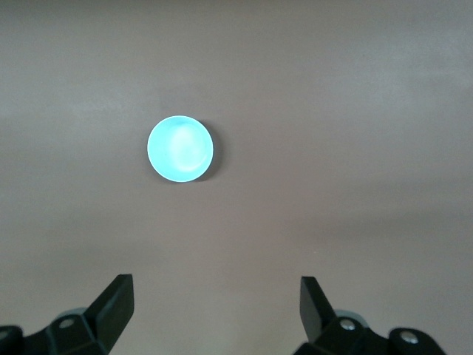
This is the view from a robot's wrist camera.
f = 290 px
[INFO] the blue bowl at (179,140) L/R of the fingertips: Left.
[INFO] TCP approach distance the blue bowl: 0.404 m.
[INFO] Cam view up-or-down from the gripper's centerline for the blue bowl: Up.
